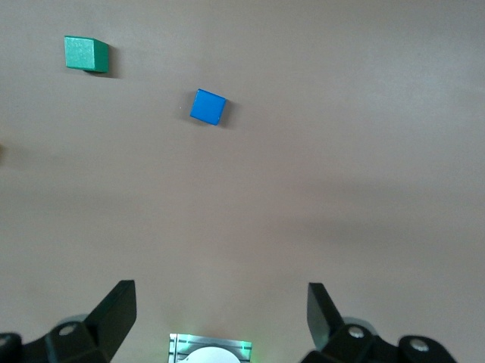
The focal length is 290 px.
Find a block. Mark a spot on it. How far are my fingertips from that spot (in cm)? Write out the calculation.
Where the fingertips would meet: at (225, 289), depth ~ 16.4 cm
Block: at (86, 53), depth ~ 48.0 cm
Ahead = object depth - fingertip depth = 48.0 - 16.4 = 31.6 cm
Right of the fingertips ~ -25.0 cm
Down from the fingertips ~ -27.4 cm
Total distance = sqrt(ahead**2 + right**2 + down**2) = sqrt(31.6**2 + (-25.0)**2 + (-27.4)**2) = 48.7 cm
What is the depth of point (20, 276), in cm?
65.0
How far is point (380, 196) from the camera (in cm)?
59.8
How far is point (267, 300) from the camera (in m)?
0.666
